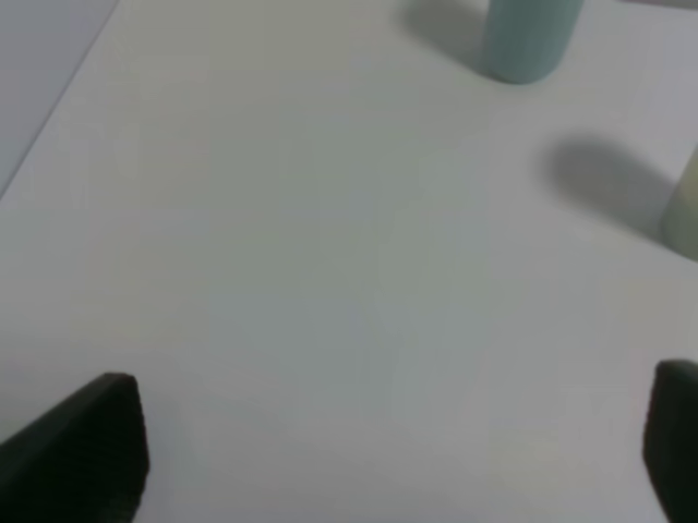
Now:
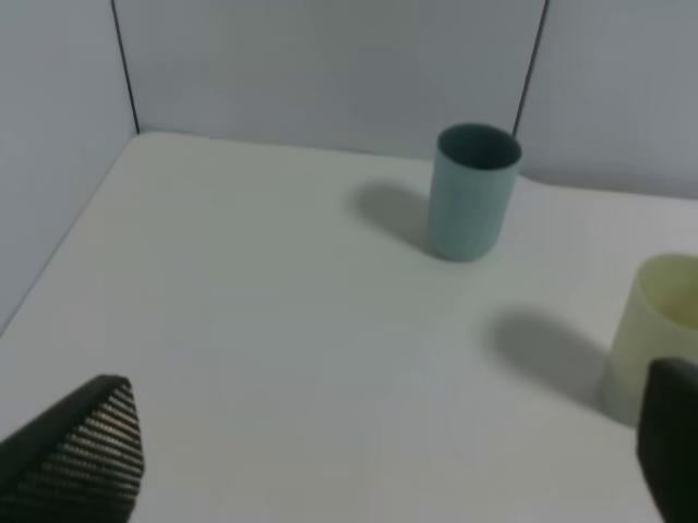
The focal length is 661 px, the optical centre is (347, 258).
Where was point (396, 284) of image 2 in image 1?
[447, 109]
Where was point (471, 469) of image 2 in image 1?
[519, 295]
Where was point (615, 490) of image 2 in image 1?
[670, 321]
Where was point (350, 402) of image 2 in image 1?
[395, 227]
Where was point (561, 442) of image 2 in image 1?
[616, 273]
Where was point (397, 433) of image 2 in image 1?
[443, 258]
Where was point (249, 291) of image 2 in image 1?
[289, 112]
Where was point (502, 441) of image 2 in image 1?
[553, 270]
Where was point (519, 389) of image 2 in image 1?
[575, 219]
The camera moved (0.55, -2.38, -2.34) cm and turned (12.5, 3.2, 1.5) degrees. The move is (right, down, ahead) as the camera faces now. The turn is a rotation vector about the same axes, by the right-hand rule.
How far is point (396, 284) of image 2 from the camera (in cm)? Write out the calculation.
Same point in image 1: (447, 109)
Lens distortion: small
With the camera's turn undone = (447, 109) rotated by (-12.5, -3.2, -1.5) degrees = (405, 254)
Parallax in y = 254 - 284 = -30 px
Pixels from centre = 254 - 258 = -4 px
Depth = (focal length · move down - pixels from centre · move ahead) / parallax = (661 · (-2.38) - (-4) · (-2.34)) / (-30) = (-1573.18 - 9.36) / (-30) = -1582.54 / (-30) = 52.8 cm
